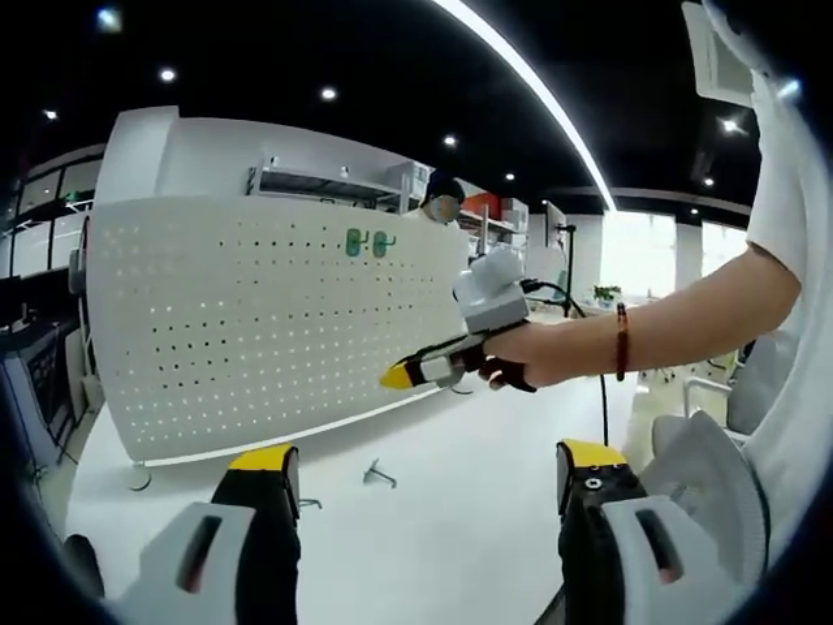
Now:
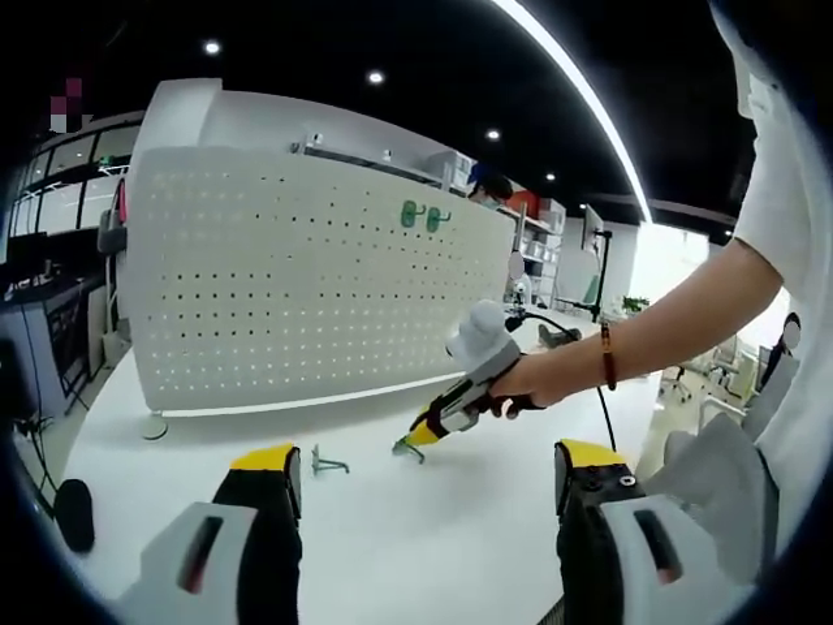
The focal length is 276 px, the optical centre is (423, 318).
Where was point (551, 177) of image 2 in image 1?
[510, 177]
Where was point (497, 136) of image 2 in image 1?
[454, 141]
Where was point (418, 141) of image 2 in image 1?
[375, 154]
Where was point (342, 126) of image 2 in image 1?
[299, 146]
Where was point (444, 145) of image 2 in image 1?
[401, 155]
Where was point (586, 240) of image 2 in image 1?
[549, 236]
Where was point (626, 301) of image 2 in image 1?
[598, 290]
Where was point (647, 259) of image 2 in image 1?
[614, 247]
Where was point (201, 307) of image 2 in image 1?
[163, 360]
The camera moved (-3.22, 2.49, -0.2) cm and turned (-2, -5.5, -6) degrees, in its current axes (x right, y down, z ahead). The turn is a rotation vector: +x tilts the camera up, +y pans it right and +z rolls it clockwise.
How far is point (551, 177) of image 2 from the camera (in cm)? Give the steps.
Same point in image 1: (510, 177)
Lens distortion: too large to triangulate
Depth by eye ~ 407.6 cm
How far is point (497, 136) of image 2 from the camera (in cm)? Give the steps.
Same point in image 1: (454, 141)
Lens distortion: too large to triangulate
Depth by eye ~ 315.5 cm
